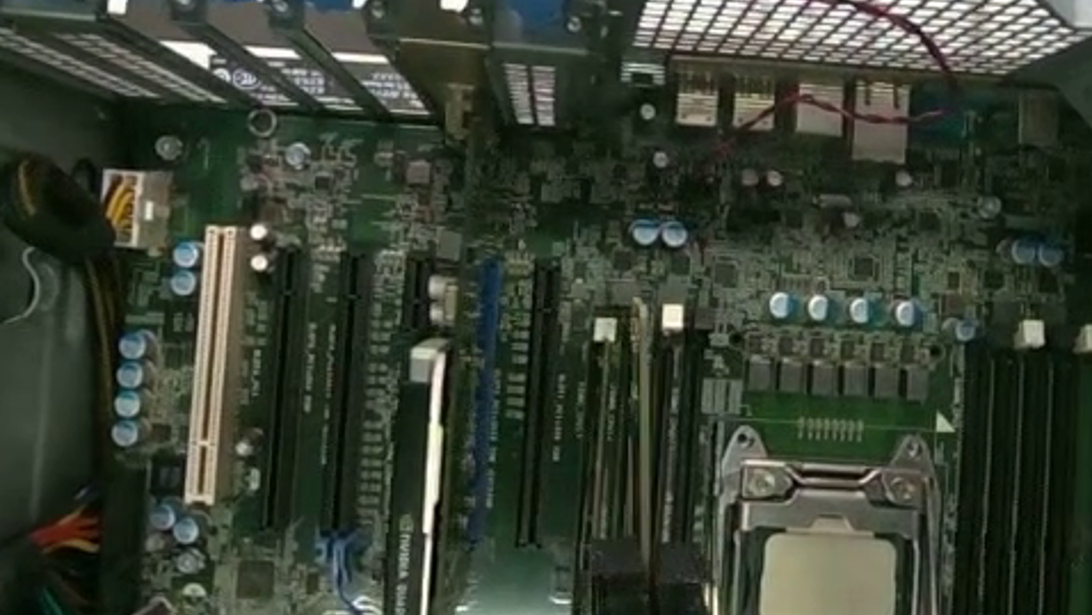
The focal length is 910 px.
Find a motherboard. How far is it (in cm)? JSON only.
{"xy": [432, 371], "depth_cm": 22.7}
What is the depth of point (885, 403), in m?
0.298
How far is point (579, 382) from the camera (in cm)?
29.4
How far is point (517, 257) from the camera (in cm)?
29.6
